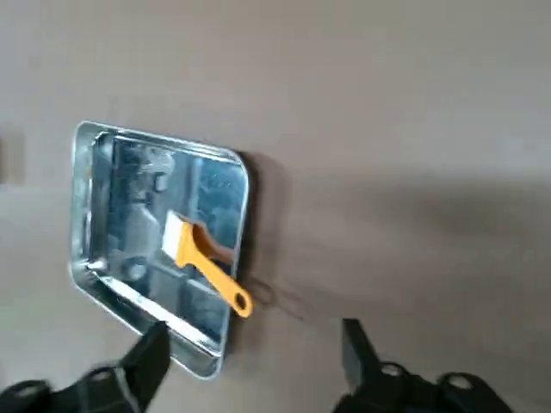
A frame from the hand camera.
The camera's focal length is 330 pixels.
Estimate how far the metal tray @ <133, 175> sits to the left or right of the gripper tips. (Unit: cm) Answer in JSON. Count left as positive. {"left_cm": 15.1}
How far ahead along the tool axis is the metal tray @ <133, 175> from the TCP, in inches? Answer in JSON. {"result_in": 8.7}
